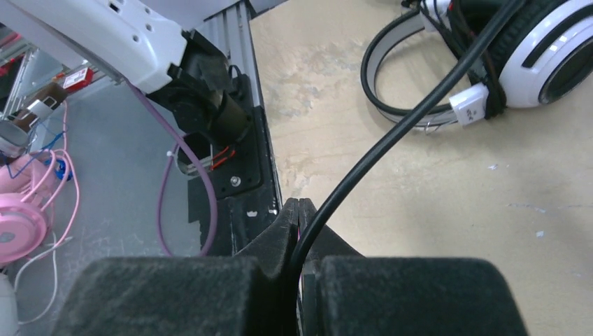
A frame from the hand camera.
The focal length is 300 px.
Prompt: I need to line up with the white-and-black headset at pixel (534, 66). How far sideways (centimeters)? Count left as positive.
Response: -19.1

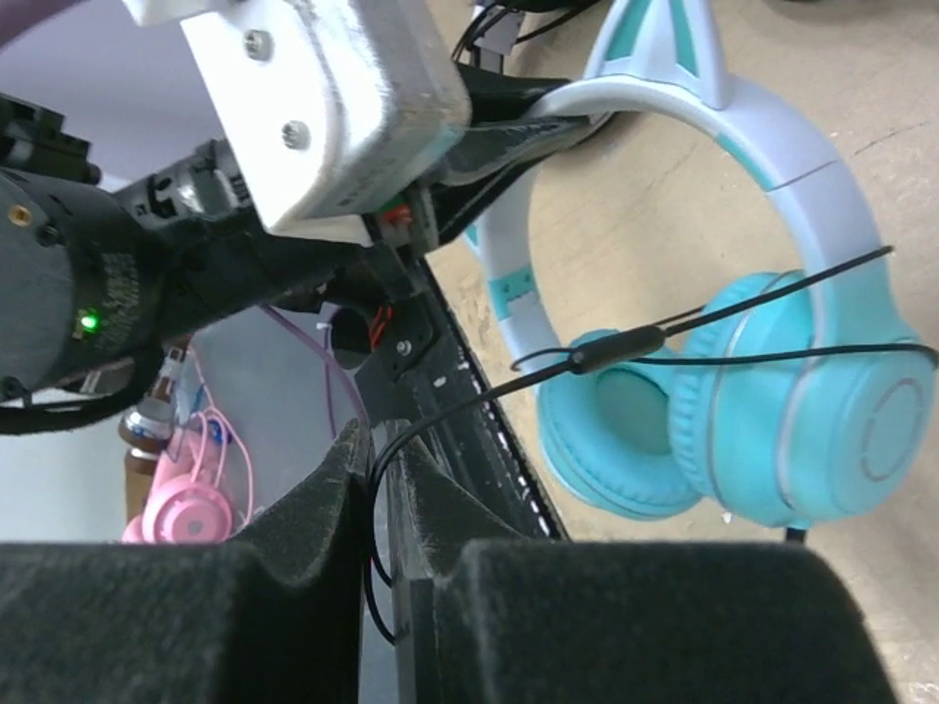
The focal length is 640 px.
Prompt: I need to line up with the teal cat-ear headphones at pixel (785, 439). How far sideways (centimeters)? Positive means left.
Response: -12.2

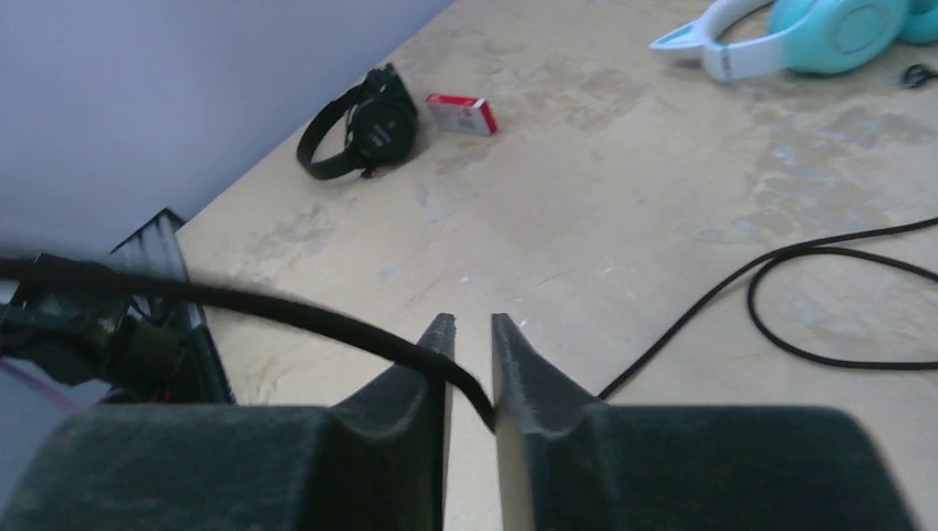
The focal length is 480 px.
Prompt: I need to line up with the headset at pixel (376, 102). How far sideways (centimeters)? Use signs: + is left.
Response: 10.3

